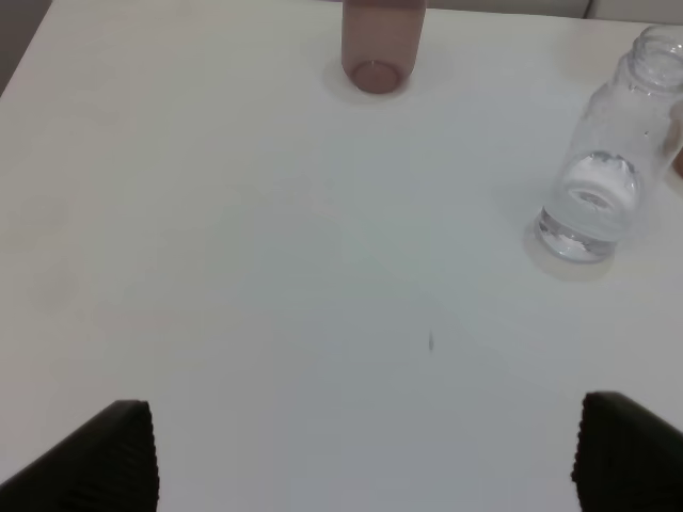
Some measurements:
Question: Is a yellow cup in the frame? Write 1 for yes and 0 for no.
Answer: 0

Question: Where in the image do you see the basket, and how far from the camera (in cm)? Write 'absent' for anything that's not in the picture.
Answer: absent

Question: checking depth order, the spot at pixel (x=187, y=353) or the mauve-pink cup nearer the camera? Reply in plain English. Write 'absent' for anything that's not in the picture.
Answer: Looks like the spot at pixel (x=187, y=353).

Question: Are the camera and the spot at pixel (x=121, y=91) less than 33 cm apart? Write 1 for yes and 0 for no.
Answer: 0

Question: Are the camera and the spot at pixel (x=320, y=132) more than 39 cm apart? Write 1 for yes and 0 for no.
Answer: 1

